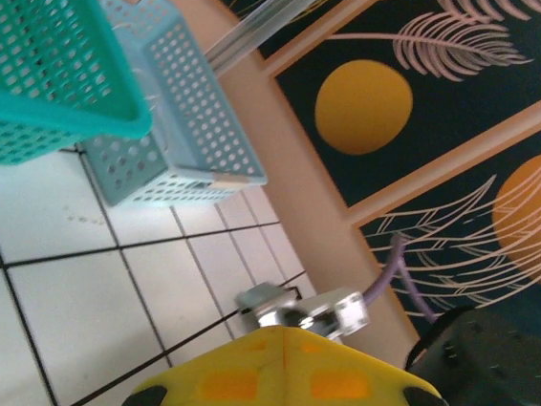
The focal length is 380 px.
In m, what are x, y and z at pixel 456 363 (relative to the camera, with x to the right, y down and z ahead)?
(0.094, 0.081, 0.188)

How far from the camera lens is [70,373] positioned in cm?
24.2

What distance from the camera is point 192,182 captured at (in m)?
0.372

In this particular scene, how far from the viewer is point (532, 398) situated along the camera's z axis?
17.4 centimetres

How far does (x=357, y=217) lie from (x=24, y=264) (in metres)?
0.567

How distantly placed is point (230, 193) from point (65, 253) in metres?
0.240

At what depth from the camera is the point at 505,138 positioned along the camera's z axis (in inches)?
24.39

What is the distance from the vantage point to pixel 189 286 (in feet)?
1.276

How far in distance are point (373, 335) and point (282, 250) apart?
246 mm

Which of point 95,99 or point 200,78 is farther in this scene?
point 200,78

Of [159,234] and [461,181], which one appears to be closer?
[159,234]

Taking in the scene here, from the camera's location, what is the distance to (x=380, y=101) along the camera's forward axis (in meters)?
0.698

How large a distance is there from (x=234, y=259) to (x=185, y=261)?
10.0cm

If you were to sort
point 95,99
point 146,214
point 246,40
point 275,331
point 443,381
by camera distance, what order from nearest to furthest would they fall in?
point 275,331 → point 443,381 → point 95,99 → point 146,214 → point 246,40

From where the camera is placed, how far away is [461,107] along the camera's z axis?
645mm

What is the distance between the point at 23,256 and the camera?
0.257 metres

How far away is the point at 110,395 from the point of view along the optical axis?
257 millimetres

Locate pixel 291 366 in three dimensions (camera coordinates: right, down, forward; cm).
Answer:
(0.4, 3.1, 7.1)

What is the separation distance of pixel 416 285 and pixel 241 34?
59.5cm

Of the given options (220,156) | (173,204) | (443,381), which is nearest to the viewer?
(443,381)

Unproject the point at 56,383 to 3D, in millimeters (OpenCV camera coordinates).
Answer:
(-133, 113, 233)

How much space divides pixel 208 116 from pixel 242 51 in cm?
32.9

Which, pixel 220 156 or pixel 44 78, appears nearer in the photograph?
pixel 44 78
